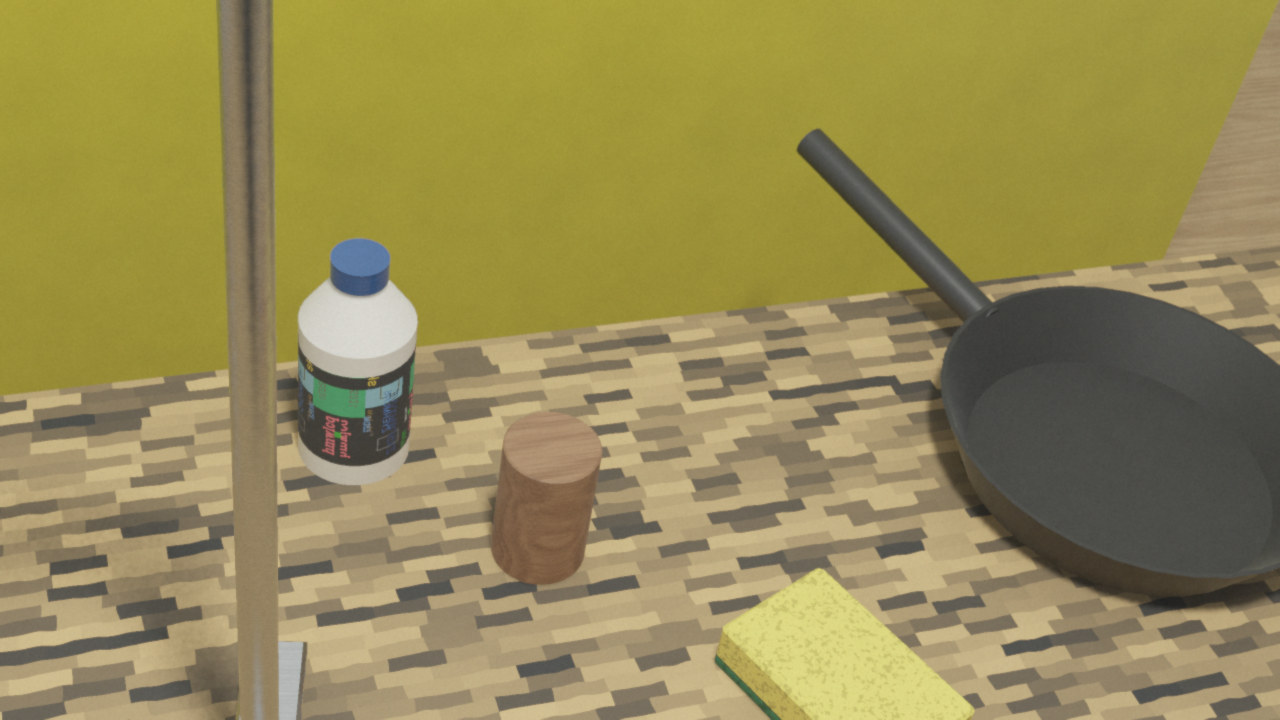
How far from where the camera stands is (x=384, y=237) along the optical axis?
1274 millimetres

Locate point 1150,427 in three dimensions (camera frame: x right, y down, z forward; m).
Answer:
(0.316, 0.042, 1.049)

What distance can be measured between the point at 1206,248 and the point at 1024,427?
1.71 meters

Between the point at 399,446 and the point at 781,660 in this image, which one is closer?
the point at 781,660

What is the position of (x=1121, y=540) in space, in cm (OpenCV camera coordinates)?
(27.6, 10.4, 97.3)

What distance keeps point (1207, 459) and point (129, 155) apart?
0.73m

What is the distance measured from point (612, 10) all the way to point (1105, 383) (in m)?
0.43

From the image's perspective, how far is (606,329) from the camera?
105.2cm

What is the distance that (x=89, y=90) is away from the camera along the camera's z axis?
1111 millimetres

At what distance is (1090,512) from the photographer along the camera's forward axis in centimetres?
98.6

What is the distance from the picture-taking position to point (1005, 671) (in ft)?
2.94

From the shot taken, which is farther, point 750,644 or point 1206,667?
point 1206,667

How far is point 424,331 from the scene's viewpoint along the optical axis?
1.35m

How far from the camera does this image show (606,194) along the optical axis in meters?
1.32

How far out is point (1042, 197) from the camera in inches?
58.22

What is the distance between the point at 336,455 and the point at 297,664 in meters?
0.13

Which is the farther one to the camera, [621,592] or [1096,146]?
[1096,146]

